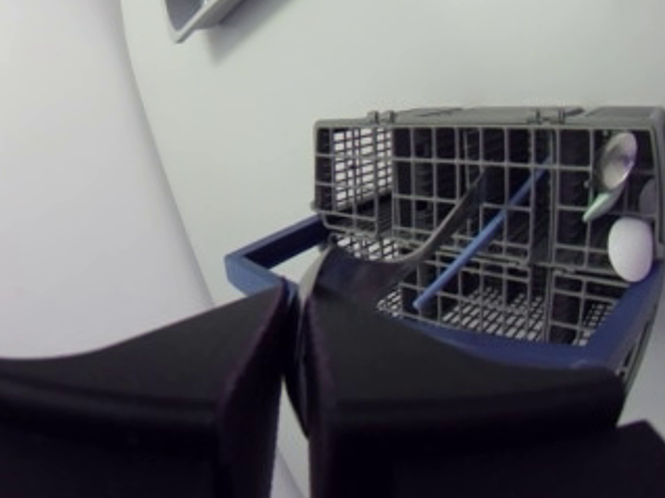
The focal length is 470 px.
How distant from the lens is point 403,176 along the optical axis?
27.5 cm

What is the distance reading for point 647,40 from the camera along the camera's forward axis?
239mm

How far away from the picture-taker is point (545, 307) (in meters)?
0.23

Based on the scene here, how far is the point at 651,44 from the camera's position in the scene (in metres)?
0.24

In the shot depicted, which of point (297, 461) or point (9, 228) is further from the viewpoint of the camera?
point (297, 461)

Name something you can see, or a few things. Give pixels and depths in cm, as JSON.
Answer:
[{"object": "basket", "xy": [490, 165], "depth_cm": 23.3}]

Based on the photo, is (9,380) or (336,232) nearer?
(9,380)

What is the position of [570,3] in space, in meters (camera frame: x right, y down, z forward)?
(0.169, -0.162, 0.265)

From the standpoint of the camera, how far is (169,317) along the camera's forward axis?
0.72 meters

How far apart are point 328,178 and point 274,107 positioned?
0.23 m

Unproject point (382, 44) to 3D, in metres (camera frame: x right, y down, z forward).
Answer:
(0.046, -0.177, 0.384)

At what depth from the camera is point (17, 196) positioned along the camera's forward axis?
59.4 cm

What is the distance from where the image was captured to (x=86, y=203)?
2.185ft

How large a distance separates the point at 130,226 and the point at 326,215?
0.50 metres

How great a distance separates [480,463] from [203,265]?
727 millimetres

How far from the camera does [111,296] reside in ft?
2.19

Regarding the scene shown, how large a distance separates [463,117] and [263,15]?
332 millimetres

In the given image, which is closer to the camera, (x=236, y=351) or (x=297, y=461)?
(x=236, y=351)
